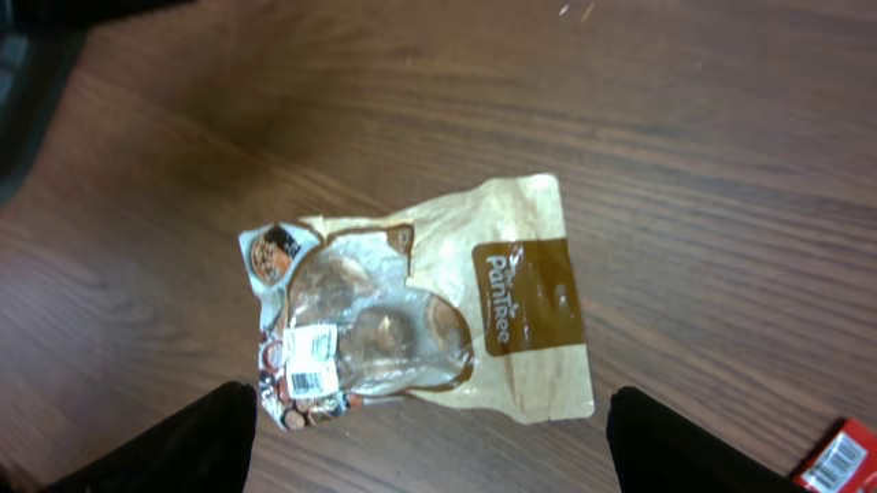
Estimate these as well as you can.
Numbering the items starting from the image's left edge, which gets number 1, the thin red packet located at (x=839, y=470) or the brown label located at (x=530, y=310)?
The brown label.
With zero at the image's left edge, would a horizontal ruler reading at the thin red packet located at (x=839, y=470) exceed one at the brown label located at (x=530, y=310)?
Yes.
From the camera's view, does the white label located at (x=311, y=340) add to the count of things on the gripper's right side?
No.
From the camera's view, which way would the white label located at (x=311, y=340) have to be slid to move it away from the gripper, left or right?
Left.
Taking the top-left corner as the origin, which would have the maximum y pixel coordinate, the white label located at (x=311, y=340) or the thin red packet located at (x=839, y=470)?
The thin red packet.
